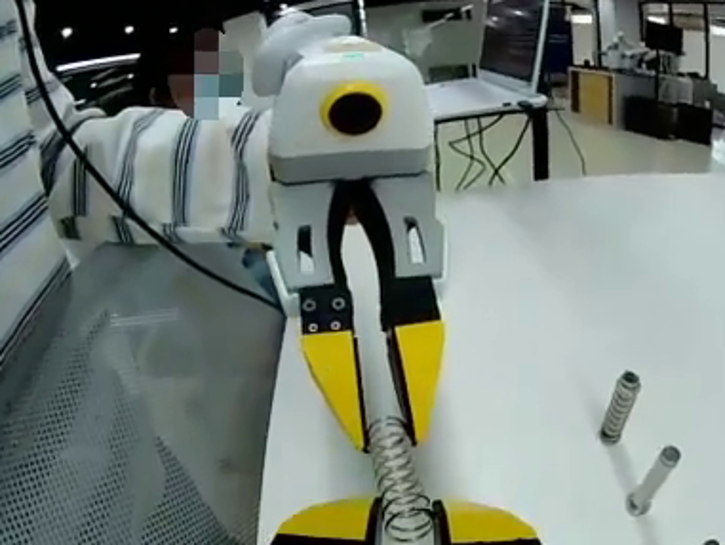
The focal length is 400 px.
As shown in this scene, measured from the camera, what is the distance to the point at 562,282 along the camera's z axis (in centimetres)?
37.6

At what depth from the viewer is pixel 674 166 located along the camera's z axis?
2.74m

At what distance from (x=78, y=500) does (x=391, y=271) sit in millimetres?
218

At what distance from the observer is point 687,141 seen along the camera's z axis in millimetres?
3448

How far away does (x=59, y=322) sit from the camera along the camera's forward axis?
0.22m

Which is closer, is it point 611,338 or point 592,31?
point 611,338

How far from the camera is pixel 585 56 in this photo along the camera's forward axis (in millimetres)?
4479

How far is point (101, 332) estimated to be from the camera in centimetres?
24.9

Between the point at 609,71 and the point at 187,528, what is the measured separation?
208.08 inches

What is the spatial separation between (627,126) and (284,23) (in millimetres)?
5074

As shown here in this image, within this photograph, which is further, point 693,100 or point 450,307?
point 693,100

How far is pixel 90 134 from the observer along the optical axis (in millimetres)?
271

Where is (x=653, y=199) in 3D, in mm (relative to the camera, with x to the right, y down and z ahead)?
(462, -136, 522)

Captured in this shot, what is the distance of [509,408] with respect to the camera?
0.26m

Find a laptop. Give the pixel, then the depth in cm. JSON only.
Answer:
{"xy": [516, 20], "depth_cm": 54.7}

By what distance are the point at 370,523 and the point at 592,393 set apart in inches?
9.31

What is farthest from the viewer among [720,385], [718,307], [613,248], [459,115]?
[459,115]

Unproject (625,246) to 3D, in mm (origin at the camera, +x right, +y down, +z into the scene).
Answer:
(315, -41, 414)
